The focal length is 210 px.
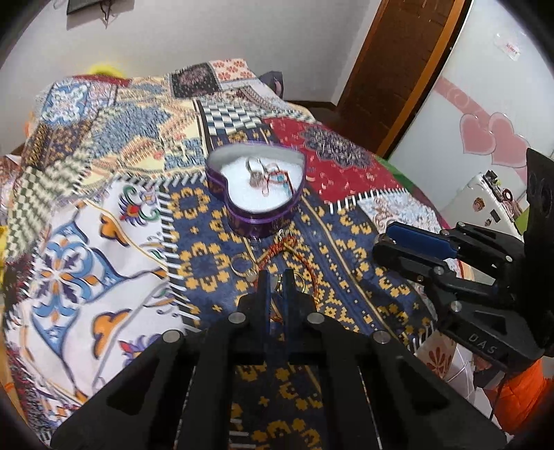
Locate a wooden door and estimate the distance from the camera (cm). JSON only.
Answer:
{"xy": [391, 69], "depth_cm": 125.6}

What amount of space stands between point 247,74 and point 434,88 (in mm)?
935

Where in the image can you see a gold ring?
(240, 266)

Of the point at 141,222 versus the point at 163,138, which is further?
the point at 163,138

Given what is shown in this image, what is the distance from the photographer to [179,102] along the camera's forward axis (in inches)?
11.28

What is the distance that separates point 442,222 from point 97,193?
0.46 m

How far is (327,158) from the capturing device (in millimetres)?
267

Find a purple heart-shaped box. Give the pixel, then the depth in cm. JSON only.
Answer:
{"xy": [242, 222], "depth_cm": 16.8}

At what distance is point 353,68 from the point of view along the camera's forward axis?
1.56m

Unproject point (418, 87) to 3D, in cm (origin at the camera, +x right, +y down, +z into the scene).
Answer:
(71.6, -69.2, 73.9)

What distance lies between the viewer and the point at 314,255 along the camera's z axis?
180mm

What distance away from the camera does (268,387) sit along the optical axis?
100 millimetres

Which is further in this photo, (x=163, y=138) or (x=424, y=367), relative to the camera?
(x=163, y=138)

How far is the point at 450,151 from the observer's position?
74.7cm

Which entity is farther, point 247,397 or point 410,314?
point 410,314

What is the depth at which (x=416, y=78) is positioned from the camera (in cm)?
111.0

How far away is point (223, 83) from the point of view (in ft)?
1.74

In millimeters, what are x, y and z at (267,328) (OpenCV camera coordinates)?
(-4, 42, 78)

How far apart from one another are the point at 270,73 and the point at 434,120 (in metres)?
1.07

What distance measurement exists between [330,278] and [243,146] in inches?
6.19

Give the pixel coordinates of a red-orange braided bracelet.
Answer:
[271,252]
